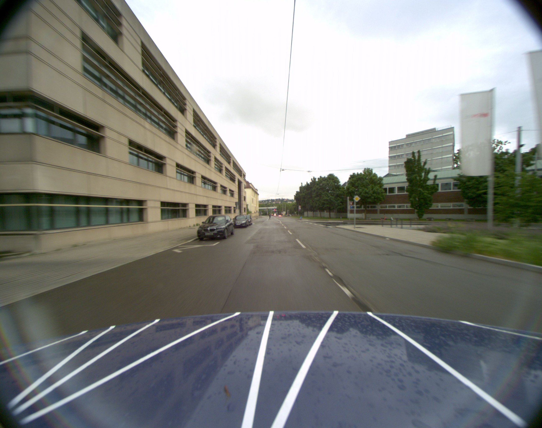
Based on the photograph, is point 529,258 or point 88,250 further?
point 88,250

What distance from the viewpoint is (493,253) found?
6009 millimetres

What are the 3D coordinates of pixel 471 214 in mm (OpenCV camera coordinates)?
(35669, -284, 34111)

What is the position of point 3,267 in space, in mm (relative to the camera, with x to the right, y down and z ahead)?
(-9298, 1782, 6582)

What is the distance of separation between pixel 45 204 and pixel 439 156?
83.2 meters

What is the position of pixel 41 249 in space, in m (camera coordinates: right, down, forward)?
(-9.87, 1.44, 8.16)

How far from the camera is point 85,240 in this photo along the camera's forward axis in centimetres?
1006

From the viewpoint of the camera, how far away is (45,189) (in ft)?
27.3

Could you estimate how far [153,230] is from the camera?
15893 millimetres

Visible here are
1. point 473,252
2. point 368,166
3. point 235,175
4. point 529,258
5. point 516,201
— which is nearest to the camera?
point 529,258

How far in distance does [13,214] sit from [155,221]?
7648 mm

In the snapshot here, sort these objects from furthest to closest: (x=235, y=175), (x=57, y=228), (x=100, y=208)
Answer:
(x=235, y=175)
(x=100, y=208)
(x=57, y=228)

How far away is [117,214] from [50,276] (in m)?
8.70

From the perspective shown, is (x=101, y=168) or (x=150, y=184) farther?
(x=150, y=184)

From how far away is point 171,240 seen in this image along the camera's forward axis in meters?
12.5

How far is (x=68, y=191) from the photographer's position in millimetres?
9232

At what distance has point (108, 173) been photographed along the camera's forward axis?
11.5 meters

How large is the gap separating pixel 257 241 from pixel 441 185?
1676 inches

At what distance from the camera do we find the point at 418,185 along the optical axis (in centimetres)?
3437

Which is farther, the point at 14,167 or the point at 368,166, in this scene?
the point at 368,166

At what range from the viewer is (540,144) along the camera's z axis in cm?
740

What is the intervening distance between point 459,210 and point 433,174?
8630 millimetres

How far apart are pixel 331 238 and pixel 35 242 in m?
14.2
